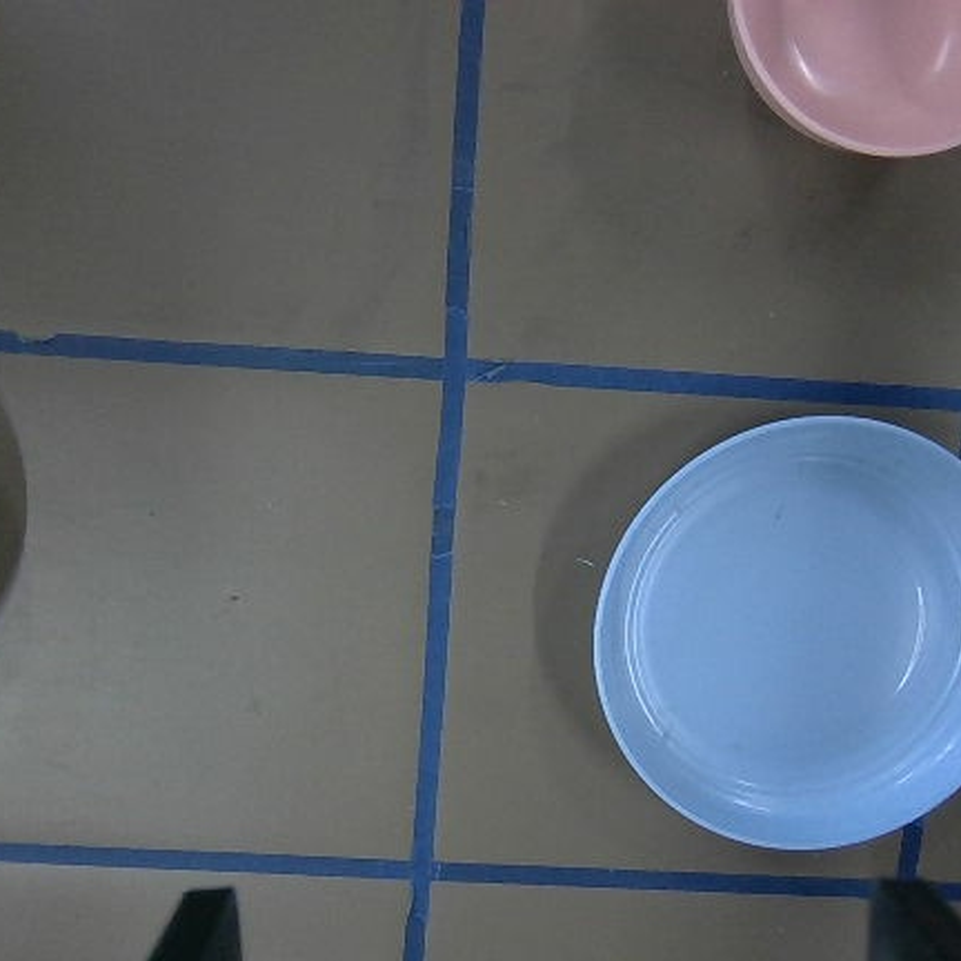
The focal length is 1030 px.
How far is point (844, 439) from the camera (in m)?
0.454
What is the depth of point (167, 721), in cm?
48.2
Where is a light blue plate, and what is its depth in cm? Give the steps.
Position in the image: (817, 632)
Opposite edges: (814, 417), (814, 850)
Apparent size = 850 − 417 = 433 px
Actual size ≈ 20.1 cm
Depth = focal length × actual size / apparent size = 1030 × 20.1 / 433 = 47.8 cm
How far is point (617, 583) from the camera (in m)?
0.464
